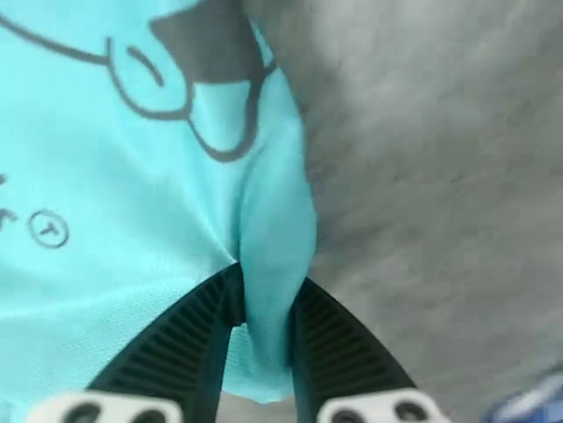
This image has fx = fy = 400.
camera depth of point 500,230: 151 millimeters
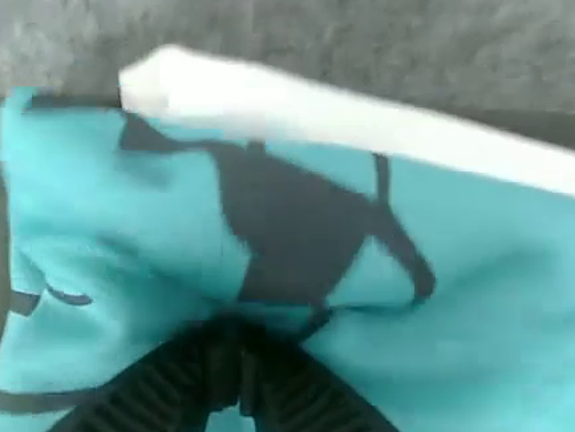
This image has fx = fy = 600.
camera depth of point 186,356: 115 millimeters
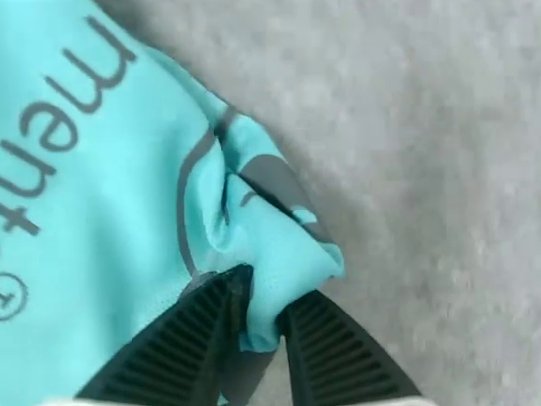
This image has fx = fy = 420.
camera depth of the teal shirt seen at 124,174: 130 millimeters
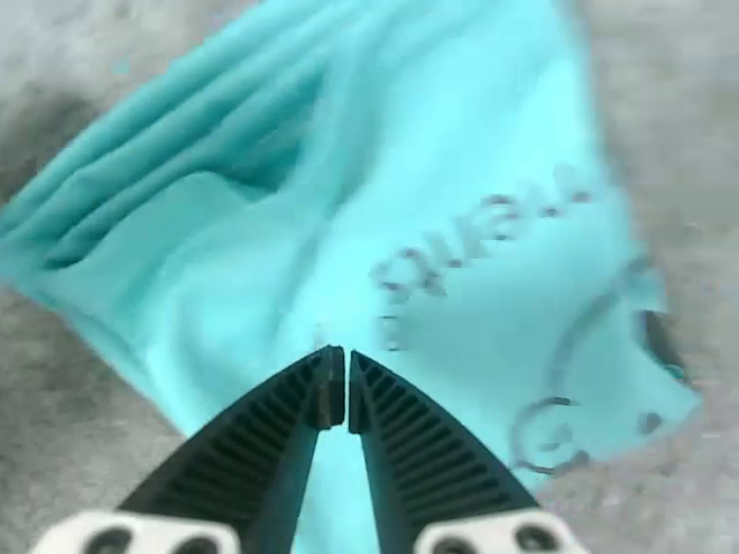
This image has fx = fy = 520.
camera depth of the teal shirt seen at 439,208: 155 millimeters
